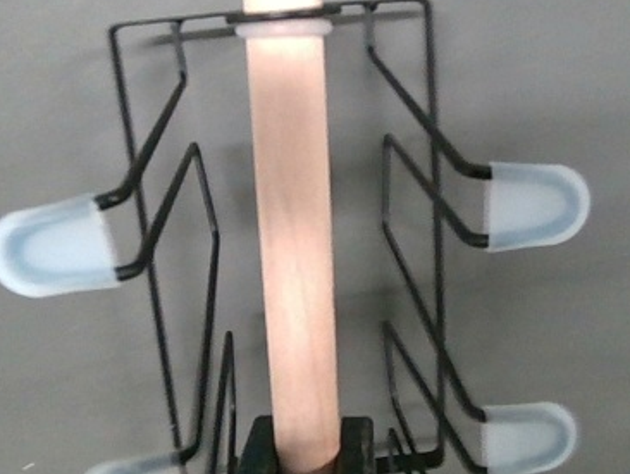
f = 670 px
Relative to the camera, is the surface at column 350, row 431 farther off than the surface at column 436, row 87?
No.
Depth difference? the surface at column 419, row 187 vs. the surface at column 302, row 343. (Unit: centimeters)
The gap is 19.6 centimetres.
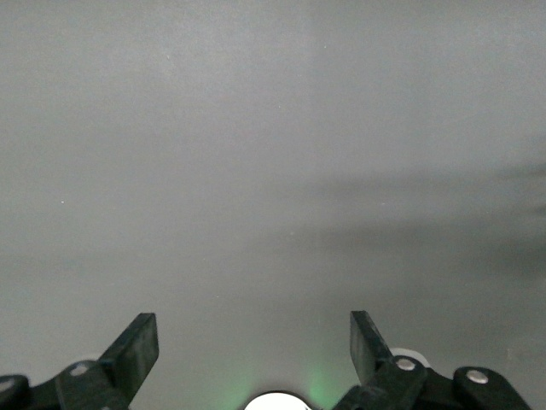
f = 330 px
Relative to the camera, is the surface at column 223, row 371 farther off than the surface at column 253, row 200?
Yes.
